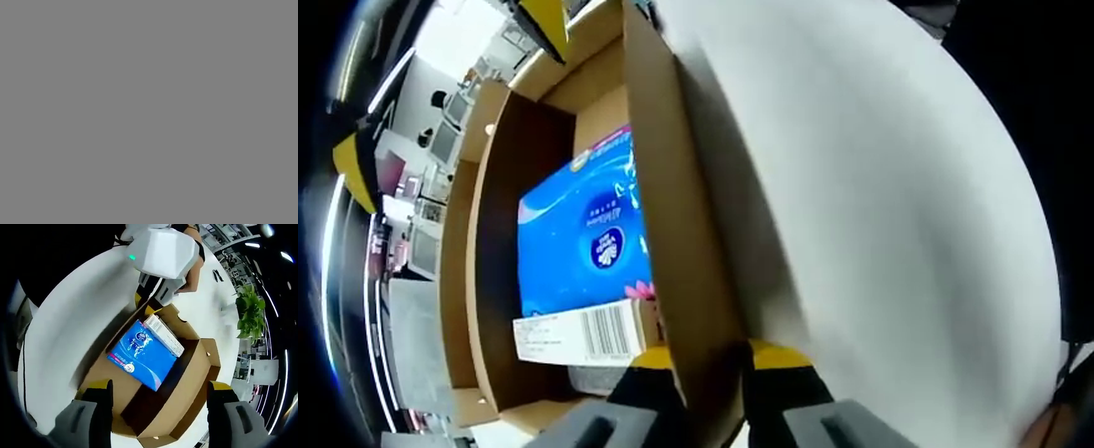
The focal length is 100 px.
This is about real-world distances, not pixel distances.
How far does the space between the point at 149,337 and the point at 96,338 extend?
0.406 ft

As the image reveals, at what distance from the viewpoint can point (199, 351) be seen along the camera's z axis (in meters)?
0.239

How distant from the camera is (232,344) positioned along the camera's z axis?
2.102ft

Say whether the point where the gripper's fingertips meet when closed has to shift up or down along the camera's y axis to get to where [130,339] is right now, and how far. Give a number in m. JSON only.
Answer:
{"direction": "up", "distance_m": 0.055}

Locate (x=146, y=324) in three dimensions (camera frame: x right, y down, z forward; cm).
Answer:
(-1.9, -3.0, 19.5)

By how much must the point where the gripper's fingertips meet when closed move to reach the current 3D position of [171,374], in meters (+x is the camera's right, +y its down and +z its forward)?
(0.027, 0.028, 0.092)

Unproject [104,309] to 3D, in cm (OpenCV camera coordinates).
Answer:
(-12.5, -7.2, 21.0)

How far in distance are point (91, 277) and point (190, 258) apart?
25.1cm

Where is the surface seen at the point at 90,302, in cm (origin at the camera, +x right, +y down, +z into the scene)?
(-15.8, -8.9, 19.2)

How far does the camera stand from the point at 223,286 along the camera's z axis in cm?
69.9

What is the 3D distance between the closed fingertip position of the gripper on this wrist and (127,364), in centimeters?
7.9

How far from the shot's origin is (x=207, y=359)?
0.281 meters

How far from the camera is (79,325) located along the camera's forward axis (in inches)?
6.98

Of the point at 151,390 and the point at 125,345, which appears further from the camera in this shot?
the point at 151,390

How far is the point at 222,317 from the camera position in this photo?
1.752ft

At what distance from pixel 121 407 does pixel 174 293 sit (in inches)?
11.68

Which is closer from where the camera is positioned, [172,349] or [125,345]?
[125,345]

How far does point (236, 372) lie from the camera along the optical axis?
8.299 feet

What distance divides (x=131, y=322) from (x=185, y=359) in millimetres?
151

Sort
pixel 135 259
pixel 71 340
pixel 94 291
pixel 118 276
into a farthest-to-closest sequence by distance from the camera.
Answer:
pixel 118 276 → pixel 94 291 → pixel 71 340 → pixel 135 259

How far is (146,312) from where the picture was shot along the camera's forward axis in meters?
0.202

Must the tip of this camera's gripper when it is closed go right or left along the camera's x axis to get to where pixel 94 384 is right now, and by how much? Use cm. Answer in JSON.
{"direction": "left", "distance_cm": 7.6}

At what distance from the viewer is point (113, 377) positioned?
8.34 inches

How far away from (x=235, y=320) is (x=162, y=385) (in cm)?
57.1

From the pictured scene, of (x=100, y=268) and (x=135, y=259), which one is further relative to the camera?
(x=100, y=268)

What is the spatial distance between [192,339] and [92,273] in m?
0.339

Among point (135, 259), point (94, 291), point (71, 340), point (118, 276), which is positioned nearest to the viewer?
point (135, 259)
